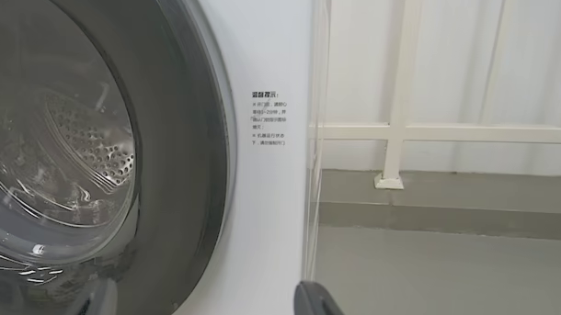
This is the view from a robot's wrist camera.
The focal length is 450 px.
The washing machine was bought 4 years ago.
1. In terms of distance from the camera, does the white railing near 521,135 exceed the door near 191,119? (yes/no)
yes
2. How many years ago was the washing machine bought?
The washing machine was bought 4 years ago.
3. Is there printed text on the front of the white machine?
Yes, there is.
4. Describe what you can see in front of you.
A white front-loading washing machine with a round, dark-rimmed door fills the left side of the view, and there is a small block of printed text on its front panel. To the right are a grey floor, a low grey ledge and a white railing in front of a pale wall. The tips of your gripper show at the bottom edge.
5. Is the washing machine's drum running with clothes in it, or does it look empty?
The drum looks empty, with no clothes visible in it.
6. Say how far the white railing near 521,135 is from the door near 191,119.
1027 millimetres
